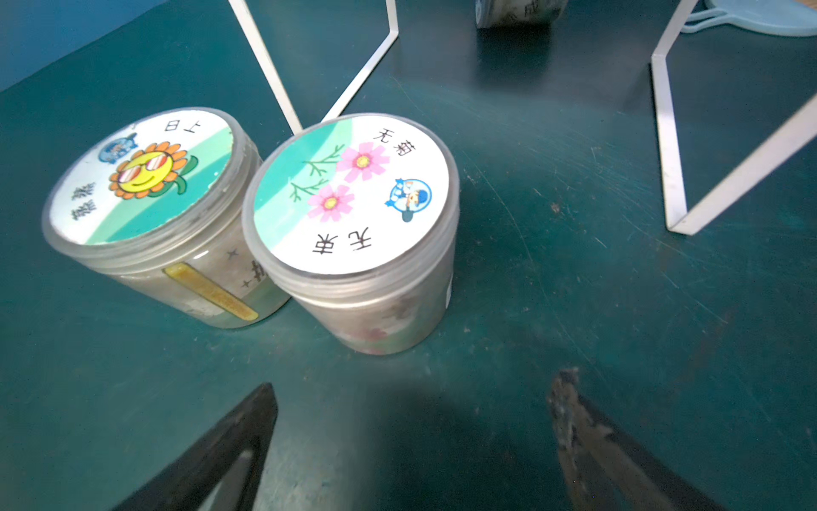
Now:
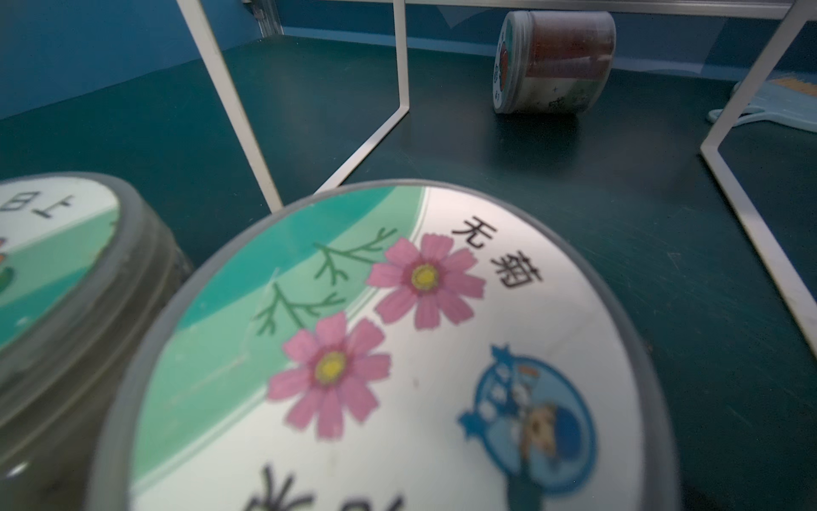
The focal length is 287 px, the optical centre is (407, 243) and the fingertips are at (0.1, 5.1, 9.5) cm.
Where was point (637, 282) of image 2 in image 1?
[561, 169]
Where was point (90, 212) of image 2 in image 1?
[215, 128]
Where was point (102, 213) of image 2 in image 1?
[222, 128]
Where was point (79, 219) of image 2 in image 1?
[212, 132]
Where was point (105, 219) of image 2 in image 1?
[225, 131]
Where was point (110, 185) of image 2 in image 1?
[216, 113]
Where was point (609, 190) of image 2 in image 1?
[563, 100]
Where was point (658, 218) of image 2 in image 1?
[593, 122]
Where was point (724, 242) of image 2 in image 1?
[638, 137]
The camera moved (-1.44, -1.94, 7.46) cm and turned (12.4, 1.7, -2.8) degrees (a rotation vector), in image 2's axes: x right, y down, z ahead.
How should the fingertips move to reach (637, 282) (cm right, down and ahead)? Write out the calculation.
Match in image 1: (561, 169)
Lens distortion: small
Without the rotation = (561, 169) rotated by (-12.4, -1.7, 2.8) degrees = (548, 240)
Shift in x = 548 - 637 = -89 px
Pixels from centre = 548 - 407 = 141 px
Depth = (focal length * move right - pixels from centre * move ahead) / shift = (287 * (-1.44) - 141 * 7.46) / (-89) = (-413.28 - 1051.86) / (-89) = -1465.14 / (-89) = 16.5 cm
Right of the camera = (x - centre x) * depth / focal length = (637 - 407) * 16.5 / 287 = 13.2 cm
Down from the camera = (y - centre y) * depth / focal length = (282 - 243) * 16.5 / 287 = 2.2 cm
Offset = (right, down, depth) - fingertips = (13.2, 2.2, 16.5) - (0.1, 5.1, 9.5) = (13.1, -2.9, 7.0) cm
Between the fingers? no
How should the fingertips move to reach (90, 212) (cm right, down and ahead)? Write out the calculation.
Match in image 1: (215, 128)
Lens distortion: small
Without the rotation = (215, 128) rotated by (-12.4, -1.7, 2.8) degrees = (219, 185)
Shift in x = 219 - 90 = 129 px
Pixels from centre = 219 - 407 = -188 px
Depth = (focal length * move right - pixels from centre * move ahead) / shift = (287 * (-1.44) - (-188) * 7.46) / 129 = (-413.28 - (-1402.48)) / 129 = 989.2 / 129 = 7.7 cm
Right of the camera = (x - centre x) * depth / focal length = (90 - 407) * 7.7 / 287 = -8.5 cm
Down from the camera = (y - centre y) * depth / focal length = (212 - 243) * 7.7 / 287 = -0.8 cm
Offset = (right, down, depth) - fingertips = (-8.5, -0.8, 7.7) - (0.1, 5.1, 9.5) = (-8.6, -5.9, -1.8) cm
Between the fingers? no
